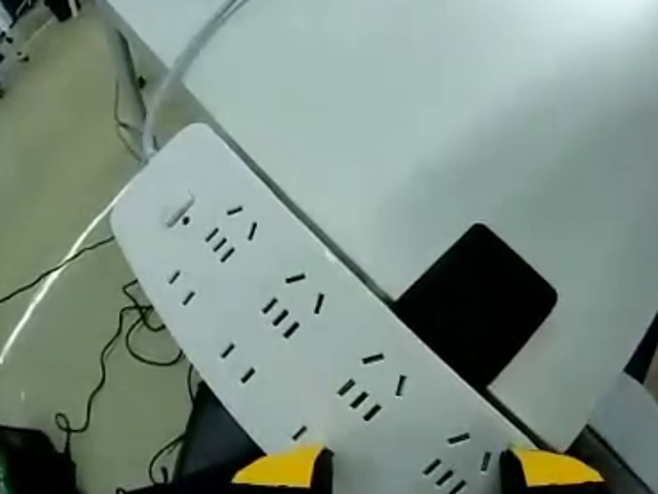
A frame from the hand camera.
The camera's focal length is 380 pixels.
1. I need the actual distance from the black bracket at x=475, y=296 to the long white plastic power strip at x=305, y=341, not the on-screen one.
0.070 m
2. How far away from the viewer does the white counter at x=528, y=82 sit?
0.185 m
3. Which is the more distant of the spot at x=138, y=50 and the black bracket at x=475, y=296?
the spot at x=138, y=50
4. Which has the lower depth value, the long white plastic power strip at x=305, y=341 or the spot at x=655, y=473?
the long white plastic power strip at x=305, y=341
